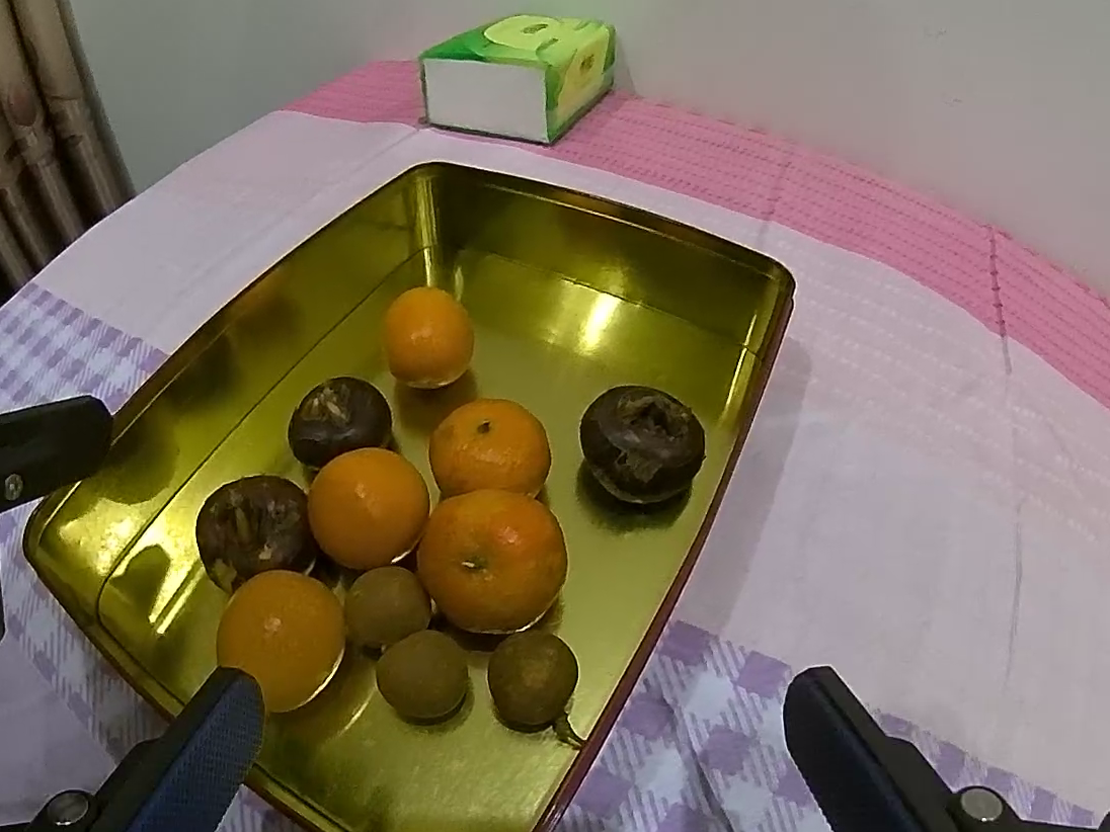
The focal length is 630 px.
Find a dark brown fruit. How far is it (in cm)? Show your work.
Location: (638, 433)
Opposite edges: (581, 444), (705, 444)
Size in the image = 705 − 581 = 124 px
True size ≈ 4.0 cm
Distance = focal length × true size / size in the image = 630 × 4.0 / 124 = 20.3 cm
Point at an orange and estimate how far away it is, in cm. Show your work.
Location: (491, 557)
Opposite edges: (417, 561), (566, 561)
Size in the image = 566 − 417 = 149 px
True size ≈ 4.1 cm
Distance = focal length × true size / size in the image = 630 × 4.1 / 149 = 17.3 cm
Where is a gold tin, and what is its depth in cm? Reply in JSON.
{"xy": [581, 292], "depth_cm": 26.9}
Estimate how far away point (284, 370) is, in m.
0.240
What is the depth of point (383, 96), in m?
0.426
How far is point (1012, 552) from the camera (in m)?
0.196
